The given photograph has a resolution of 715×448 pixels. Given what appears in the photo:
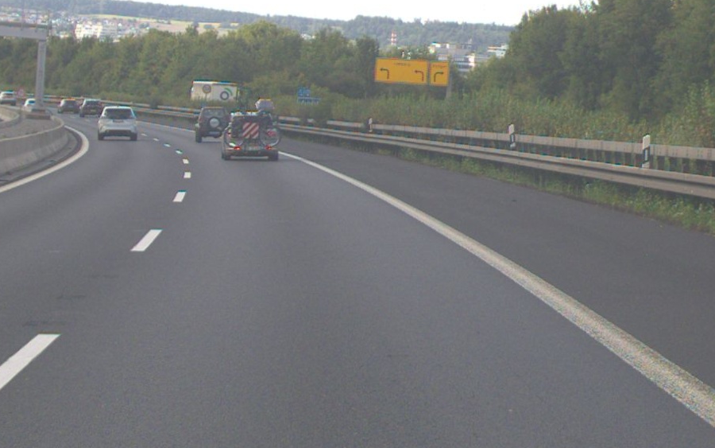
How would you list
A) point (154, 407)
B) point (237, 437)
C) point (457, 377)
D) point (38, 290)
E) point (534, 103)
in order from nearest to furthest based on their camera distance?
1. point (237, 437)
2. point (154, 407)
3. point (457, 377)
4. point (38, 290)
5. point (534, 103)

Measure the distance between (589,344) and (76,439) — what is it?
6271 millimetres

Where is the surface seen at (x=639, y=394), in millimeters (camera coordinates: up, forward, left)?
(-943, 15235, -1576)

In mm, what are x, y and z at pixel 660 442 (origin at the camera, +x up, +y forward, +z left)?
(-1022, 12842, -1430)

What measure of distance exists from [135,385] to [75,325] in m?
4.23

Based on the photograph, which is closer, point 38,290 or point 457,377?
point 457,377

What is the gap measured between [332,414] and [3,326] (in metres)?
5.98

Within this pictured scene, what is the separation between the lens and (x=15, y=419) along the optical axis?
13786 mm

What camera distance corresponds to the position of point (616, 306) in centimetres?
2210

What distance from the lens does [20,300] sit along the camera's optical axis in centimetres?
2235

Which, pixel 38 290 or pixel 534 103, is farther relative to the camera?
pixel 534 103

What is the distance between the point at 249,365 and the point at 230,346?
1462 millimetres

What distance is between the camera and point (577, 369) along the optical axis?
16463 millimetres

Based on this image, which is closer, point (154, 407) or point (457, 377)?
point (154, 407)

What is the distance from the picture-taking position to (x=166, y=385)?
50.6 feet

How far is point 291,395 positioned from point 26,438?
2.41 meters

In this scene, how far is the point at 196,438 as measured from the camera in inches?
514

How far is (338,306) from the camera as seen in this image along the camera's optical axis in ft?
71.8

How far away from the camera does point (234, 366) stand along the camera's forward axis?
1673cm

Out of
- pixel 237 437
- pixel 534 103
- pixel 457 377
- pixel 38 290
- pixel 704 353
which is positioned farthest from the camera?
pixel 534 103

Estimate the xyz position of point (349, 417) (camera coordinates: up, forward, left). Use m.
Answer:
(-0.99, 14.06, 0.04)

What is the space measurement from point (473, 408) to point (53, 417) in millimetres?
2199

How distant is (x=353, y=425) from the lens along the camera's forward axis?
1369 cm
